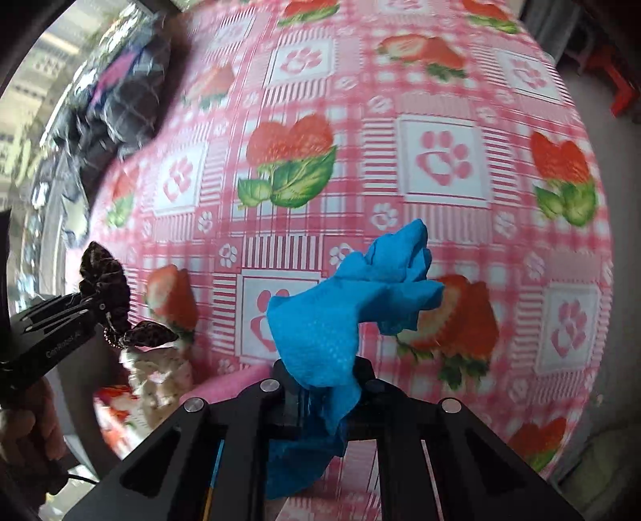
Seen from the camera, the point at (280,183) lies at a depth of 17.9 cm.
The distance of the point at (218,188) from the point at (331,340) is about 18.0 cm.
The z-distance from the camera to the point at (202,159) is 19.9 cm.
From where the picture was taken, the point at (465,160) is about 14.7 cm away.
